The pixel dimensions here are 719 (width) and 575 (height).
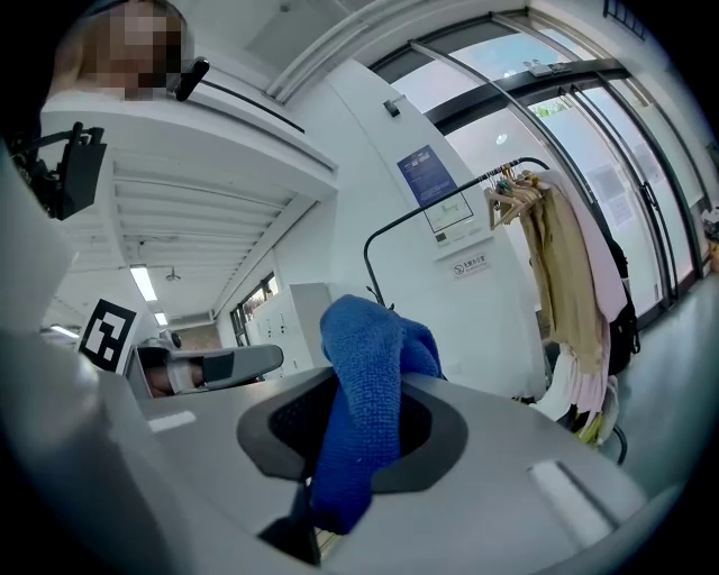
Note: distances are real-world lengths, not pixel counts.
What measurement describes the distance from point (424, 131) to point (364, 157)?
1.935 ft

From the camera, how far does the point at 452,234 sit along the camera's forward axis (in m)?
1.051

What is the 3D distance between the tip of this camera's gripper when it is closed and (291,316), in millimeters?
1429

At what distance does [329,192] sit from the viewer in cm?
160.3

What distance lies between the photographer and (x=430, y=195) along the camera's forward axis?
1.105m

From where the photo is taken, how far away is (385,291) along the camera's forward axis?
139.0cm

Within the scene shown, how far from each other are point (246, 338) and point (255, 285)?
1.850 meters

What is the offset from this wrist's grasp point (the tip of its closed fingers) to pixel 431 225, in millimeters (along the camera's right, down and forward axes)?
(526, -483, 1015)

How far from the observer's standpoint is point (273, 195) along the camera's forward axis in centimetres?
171.4

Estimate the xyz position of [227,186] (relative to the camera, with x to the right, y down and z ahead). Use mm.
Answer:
(-1318, -986, 1305)

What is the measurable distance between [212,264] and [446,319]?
11.559 ft

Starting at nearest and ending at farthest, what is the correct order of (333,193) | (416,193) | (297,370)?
1. (416,193)
2. (297,370)
3. (333,193)

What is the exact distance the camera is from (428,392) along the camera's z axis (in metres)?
0.066

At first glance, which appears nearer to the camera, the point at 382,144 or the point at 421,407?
the point at 421,407

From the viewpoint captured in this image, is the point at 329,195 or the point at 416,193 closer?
the point at 416,193

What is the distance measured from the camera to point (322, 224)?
173.5 centimetres

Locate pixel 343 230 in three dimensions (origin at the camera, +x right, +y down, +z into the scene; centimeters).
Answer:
(-15.5, -52.7, 159.0)

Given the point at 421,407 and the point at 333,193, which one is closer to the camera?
the point at 421,407

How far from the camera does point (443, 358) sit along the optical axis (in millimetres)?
1158

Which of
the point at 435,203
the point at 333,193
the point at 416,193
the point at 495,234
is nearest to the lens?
the point at 435,203

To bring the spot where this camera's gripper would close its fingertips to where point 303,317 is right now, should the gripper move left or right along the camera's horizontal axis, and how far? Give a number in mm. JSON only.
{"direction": "left", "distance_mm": 464}

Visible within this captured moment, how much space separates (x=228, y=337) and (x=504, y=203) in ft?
21.908

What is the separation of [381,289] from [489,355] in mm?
968

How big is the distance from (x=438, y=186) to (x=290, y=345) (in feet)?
5.858

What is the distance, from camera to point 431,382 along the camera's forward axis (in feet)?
0.249

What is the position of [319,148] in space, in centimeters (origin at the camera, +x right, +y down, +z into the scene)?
(-39.1, -135.1, 139.0)

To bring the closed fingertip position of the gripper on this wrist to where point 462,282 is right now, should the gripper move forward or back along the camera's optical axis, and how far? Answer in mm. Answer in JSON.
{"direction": "forward", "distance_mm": 960}
